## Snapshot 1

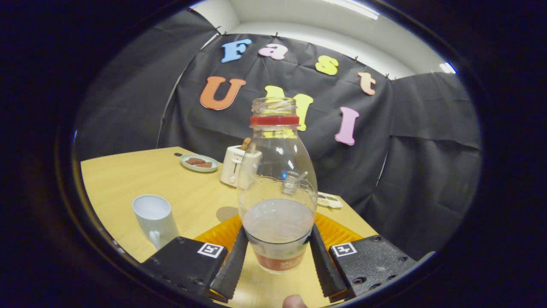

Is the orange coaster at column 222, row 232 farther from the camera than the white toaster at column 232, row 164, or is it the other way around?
the white toaster
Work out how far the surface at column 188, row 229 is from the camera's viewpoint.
21.7 cm
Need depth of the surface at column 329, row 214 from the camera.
51.0 cm
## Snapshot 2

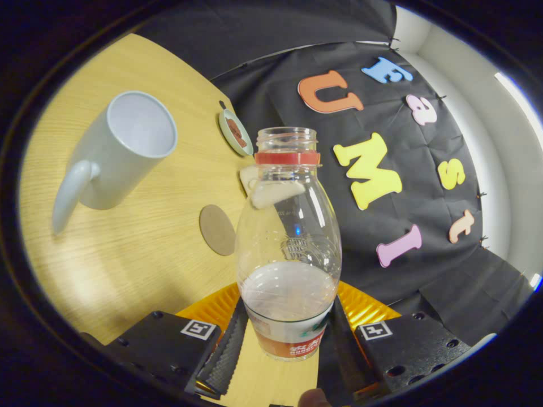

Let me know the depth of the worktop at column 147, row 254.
17.3 cm
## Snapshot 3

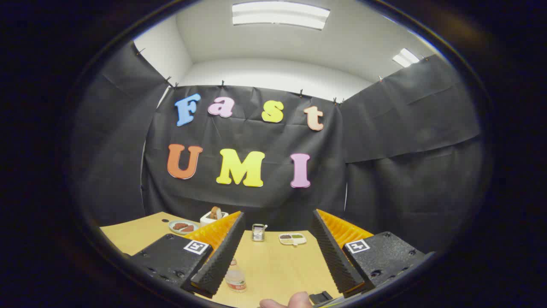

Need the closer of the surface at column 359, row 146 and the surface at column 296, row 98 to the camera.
the surface at column 359, row 146
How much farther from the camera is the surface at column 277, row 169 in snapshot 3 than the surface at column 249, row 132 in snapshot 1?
19.6 cm
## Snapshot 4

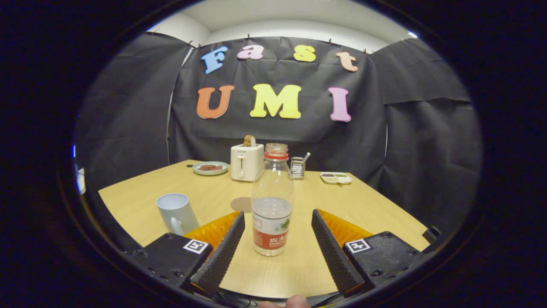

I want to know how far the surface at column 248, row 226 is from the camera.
28.9 cm
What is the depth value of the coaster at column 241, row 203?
38.3 cm
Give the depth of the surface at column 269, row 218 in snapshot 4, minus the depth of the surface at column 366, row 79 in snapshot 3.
-162.1 cm
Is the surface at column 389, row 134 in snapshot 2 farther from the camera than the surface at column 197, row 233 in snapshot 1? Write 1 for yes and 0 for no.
1
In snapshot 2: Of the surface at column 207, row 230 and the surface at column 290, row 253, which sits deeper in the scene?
the surface at column 207, row 230
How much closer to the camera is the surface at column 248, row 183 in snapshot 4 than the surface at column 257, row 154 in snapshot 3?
51.9 cm
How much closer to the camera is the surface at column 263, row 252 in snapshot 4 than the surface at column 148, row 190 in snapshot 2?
2.9 cm
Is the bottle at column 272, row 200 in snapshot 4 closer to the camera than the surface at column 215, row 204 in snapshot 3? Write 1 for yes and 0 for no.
1
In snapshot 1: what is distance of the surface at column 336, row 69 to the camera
86.6 cm
